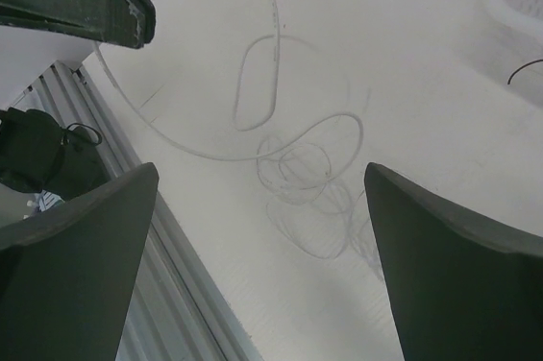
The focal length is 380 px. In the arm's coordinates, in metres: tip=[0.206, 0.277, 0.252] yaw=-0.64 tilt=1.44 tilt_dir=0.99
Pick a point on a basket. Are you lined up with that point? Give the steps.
Basket: at (515, 3)
Spot straight below the gripper: (363, 281)
Gap right in the picture ≈ 0.168 m
Gap up in the picture ≈ 0.193 m
Picture right, in the arm's axes = (cos(yaw), sin(yaw)) = (cos(-0.64), sin(-0.64)) = (0.802, -0.597)
Picture up, in the arm's axes = (-sin(yaw), cos(yaw)) = (0.597, 0.802)
Move = gap right × picture right + gap up × picture up = 0.168 × (0.802, -0.597) + 0.193 × (0.597, 0.802) = (0.250, 0.054) m
New position = tip + move = (0.206, 0.277) + (0.250, 0.054) = (0.456, 0.331) m
Length of the move = √(0.250² + 0.054²) = 0.256 m
Lined up (within 0.02 m)? 0.256 ≥ 0.02, so no
